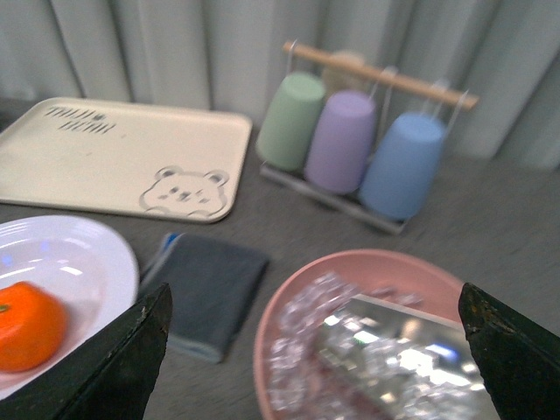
Question: Would moving the gripper 2.5 inches in its pointing direction leave it still before the orange?
Answer: Yes.

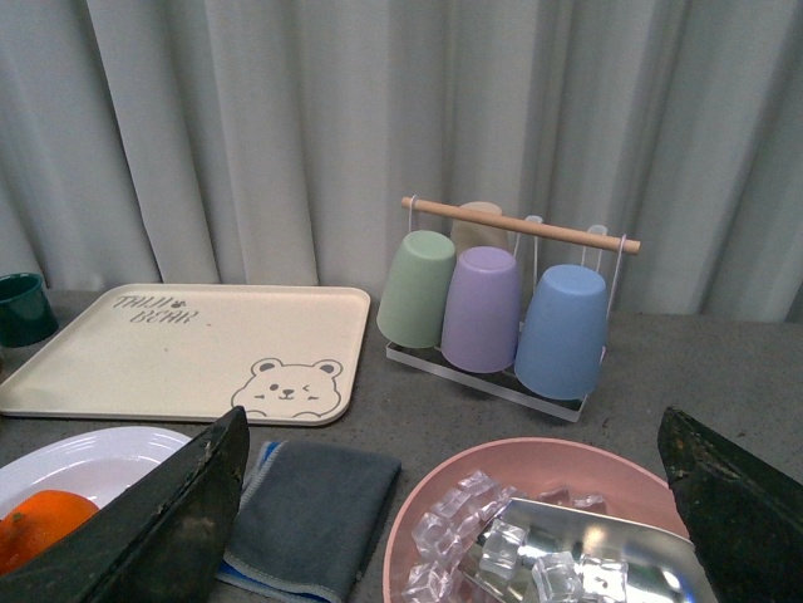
Question: Would moving the gripper 4.4 inches in its pointing direction leave it still before the plate at [93, 465]?
Answer: Yes.

